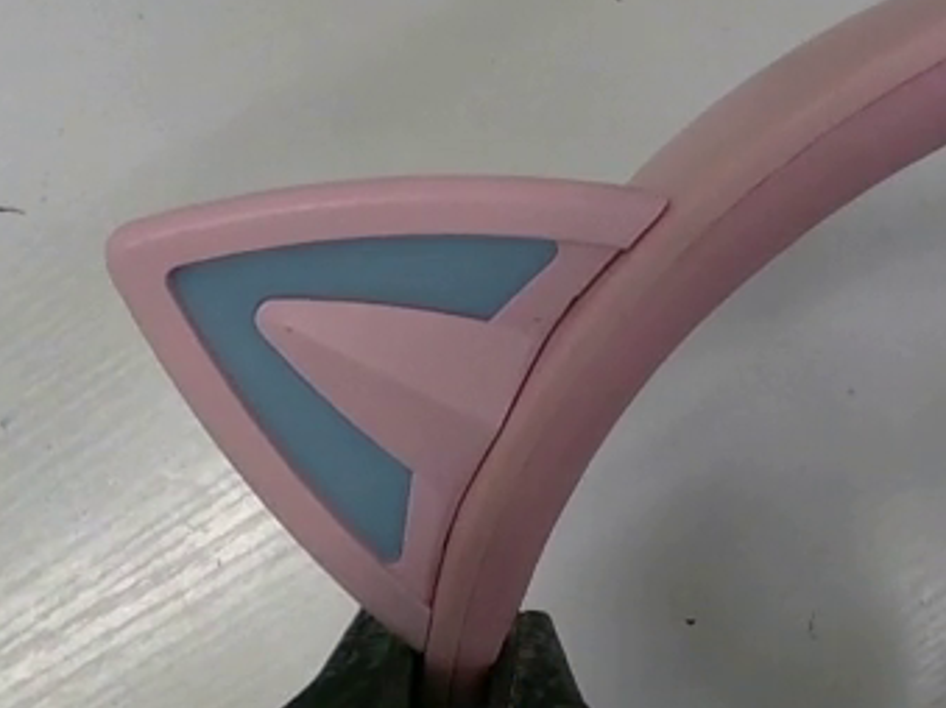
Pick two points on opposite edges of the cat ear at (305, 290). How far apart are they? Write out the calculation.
Physical span: about 3.7 cm
Opposite edges: (169, 215), (510, 405)
Span in the image = sqrt((510 - 169)^2 + (405 - 215)^2) = 390 px
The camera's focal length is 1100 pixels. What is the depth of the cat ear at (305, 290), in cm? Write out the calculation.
Depth = focal length * physical span / span in the image = 1100 * 3.7 / 390 = 10.4 cm
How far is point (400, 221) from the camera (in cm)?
10.3
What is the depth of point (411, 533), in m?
0.12
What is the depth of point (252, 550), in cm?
27.2
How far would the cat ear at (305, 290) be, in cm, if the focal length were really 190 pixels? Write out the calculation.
Depth = focal length * physical span / span in the image = 190 * 3.7 / 390 = 1.8 cm
